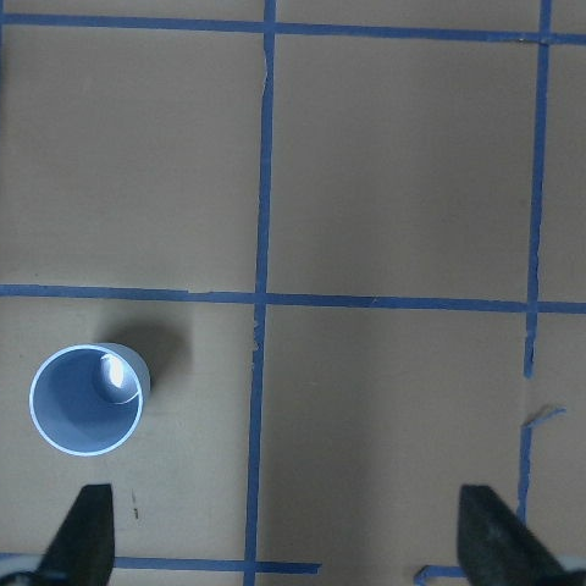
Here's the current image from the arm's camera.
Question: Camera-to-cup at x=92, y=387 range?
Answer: 49.6 cm

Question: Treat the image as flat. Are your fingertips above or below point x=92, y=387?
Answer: below

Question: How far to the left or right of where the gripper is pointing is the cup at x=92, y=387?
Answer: left by 14.3 cm

